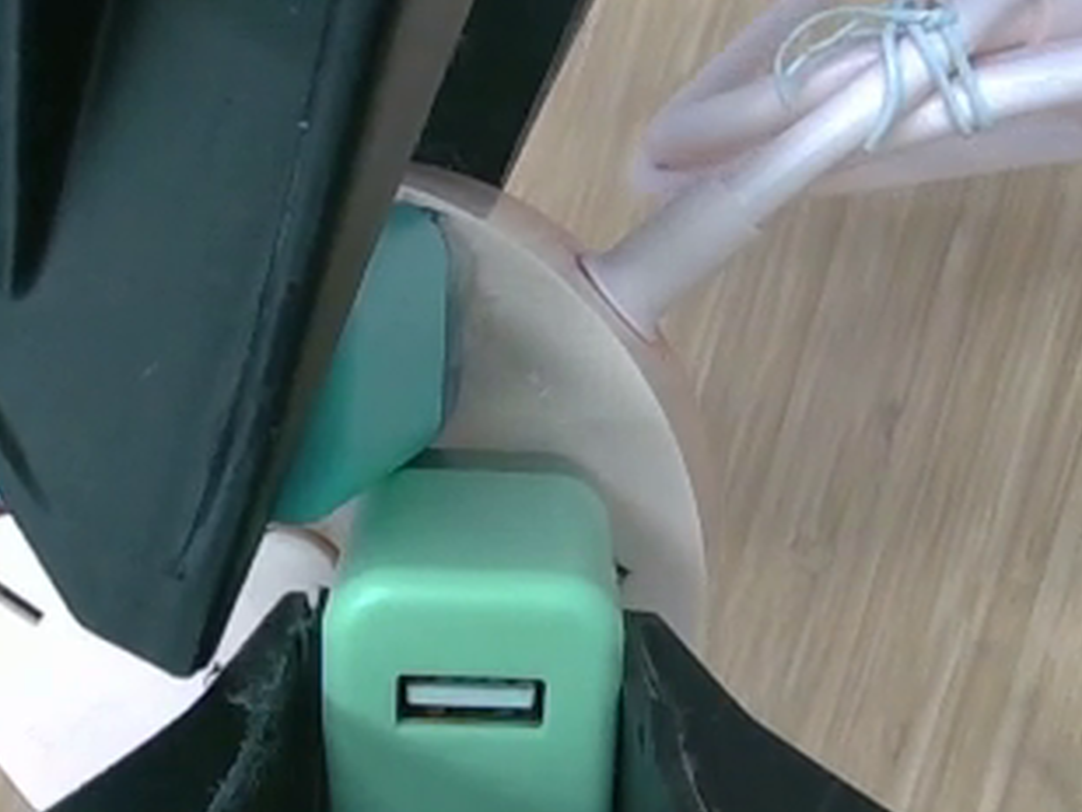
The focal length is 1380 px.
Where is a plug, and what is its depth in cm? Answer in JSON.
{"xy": [467, 771], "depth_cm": 11.8}
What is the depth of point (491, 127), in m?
0.18
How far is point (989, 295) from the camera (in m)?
0.30
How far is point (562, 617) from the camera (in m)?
0.12
